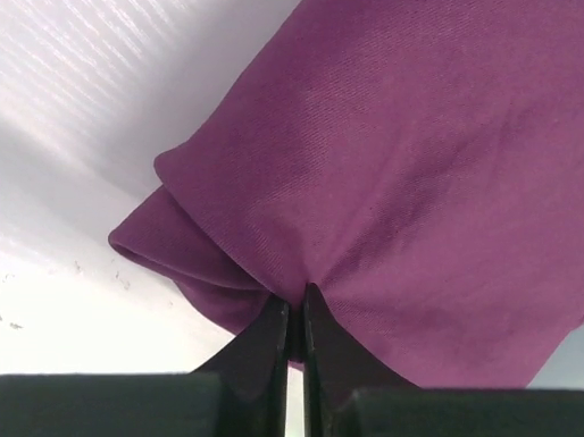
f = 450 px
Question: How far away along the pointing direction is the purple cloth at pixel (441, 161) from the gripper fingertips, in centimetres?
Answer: Estimated 5.1 cm.

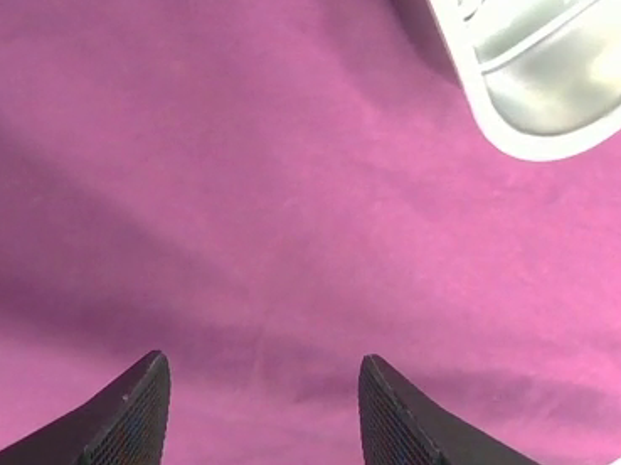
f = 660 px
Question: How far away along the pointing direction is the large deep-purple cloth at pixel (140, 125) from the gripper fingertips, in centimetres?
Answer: Estimated 6.5 cm.

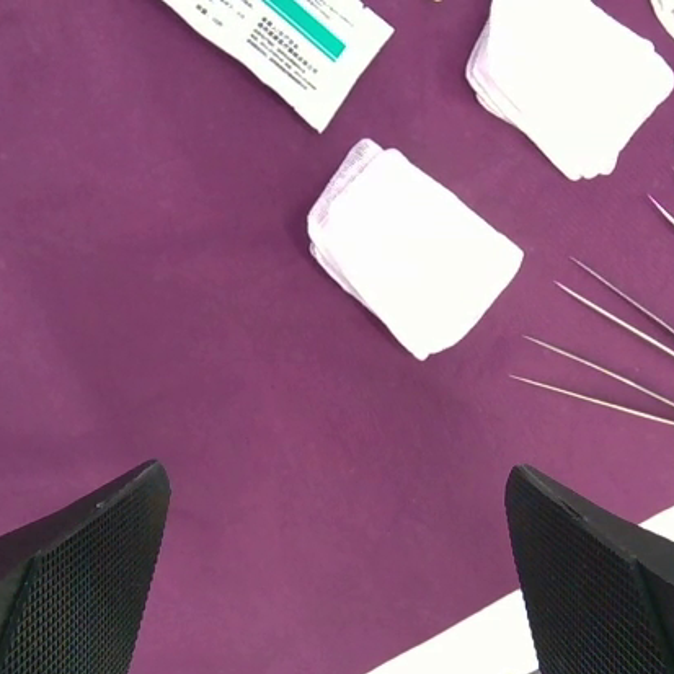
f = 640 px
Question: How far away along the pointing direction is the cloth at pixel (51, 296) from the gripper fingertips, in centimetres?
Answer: Estimated 9.6 cm.

